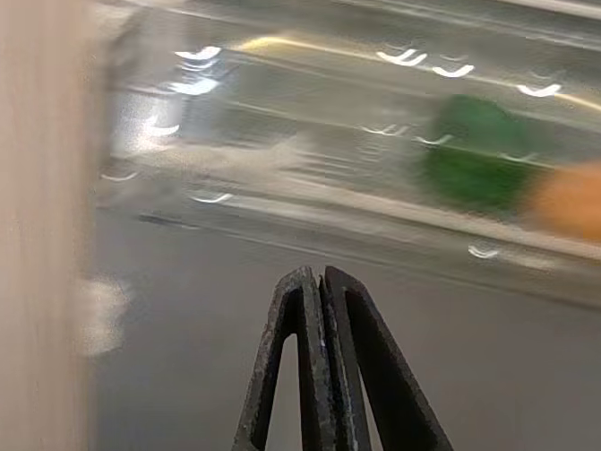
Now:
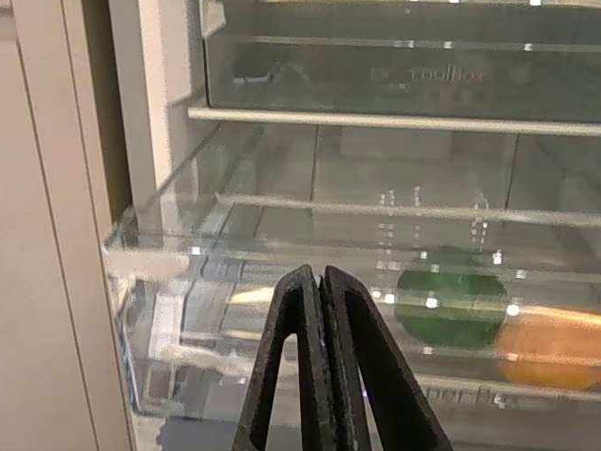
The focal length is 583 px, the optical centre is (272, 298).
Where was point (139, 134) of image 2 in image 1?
out of view
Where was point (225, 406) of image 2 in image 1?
[218, 197]
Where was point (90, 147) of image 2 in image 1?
out of view
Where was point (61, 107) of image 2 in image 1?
out of view
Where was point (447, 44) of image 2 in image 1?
out of view
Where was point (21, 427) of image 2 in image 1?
out of view
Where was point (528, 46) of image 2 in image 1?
out of view
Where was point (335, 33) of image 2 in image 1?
out of view
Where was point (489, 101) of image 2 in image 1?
out of view
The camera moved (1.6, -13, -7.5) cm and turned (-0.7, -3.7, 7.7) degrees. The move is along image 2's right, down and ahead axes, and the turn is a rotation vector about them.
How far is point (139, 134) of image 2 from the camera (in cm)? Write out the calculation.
In image 1: out of view, so can't triangulate
Depth by eye ~ 56.3 cm
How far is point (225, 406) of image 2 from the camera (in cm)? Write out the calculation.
In image 1: (218, 197)
Lens distortion: small
Corrected for the turn = (218, 197) rotated by (0.7, 3.7, -7.7) degrees = (242, 196)
Parallax in y = 196 - 406 = -210 px
Pixels from centre = 196 - 298 = -102 px
Depth = (focal length * move down - pixels from centre * move ahead) / parallax = (583 * (-13) - (-102) * (-7.5)) / (-210) = (-7579 - 765) / (-210) = -8344 / (-210) = 39.7 cm
